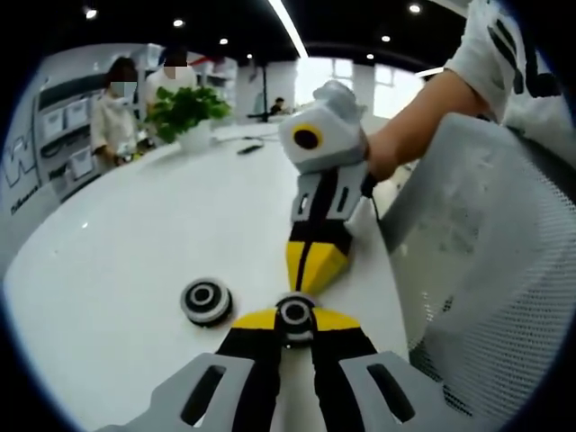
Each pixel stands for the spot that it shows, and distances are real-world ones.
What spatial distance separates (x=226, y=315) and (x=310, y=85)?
4.88 metres

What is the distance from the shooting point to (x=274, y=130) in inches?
43.27

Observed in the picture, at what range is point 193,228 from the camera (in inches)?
9.40

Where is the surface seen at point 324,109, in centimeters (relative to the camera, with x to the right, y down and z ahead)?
(2.8, -9.8, 14.4)

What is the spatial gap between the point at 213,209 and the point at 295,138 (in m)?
0.18

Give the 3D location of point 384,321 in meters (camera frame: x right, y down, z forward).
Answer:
(0.077, 0.083, 0.129)

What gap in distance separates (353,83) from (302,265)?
490.7 cm

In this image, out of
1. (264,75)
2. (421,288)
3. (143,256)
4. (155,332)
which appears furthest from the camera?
(264,75)

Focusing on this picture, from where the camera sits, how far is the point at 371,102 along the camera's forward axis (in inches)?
140.91

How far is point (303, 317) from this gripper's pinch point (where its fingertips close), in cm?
1.2

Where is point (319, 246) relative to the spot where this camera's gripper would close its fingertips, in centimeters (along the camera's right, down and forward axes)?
(1.9, -3.9, 3.6)

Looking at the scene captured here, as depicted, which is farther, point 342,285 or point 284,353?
point 342,285

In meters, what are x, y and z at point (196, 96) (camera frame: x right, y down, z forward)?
(-0.356, -0.468, 0.540)

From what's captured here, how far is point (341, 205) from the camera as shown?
0.540ft

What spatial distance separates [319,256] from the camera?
0.481ft

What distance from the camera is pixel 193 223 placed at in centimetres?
24.9

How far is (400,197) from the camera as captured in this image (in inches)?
9.13

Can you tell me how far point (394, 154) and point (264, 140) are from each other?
674 millimetres

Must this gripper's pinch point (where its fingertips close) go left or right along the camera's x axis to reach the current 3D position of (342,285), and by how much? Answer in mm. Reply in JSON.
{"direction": "right", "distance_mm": 43}

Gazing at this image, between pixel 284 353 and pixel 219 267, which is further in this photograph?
pixel 219 267

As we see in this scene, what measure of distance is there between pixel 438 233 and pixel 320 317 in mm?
166

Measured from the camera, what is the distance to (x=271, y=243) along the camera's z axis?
0.706 feet

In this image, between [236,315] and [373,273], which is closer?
[236,315]

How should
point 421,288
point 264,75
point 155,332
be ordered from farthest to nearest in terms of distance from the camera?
point 264,75, point 421,288, point 155,332

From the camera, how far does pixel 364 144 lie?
0.17 m

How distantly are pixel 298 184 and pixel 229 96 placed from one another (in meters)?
4.27

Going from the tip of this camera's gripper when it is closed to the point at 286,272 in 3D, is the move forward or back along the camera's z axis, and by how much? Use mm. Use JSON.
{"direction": "forward", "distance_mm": 65}
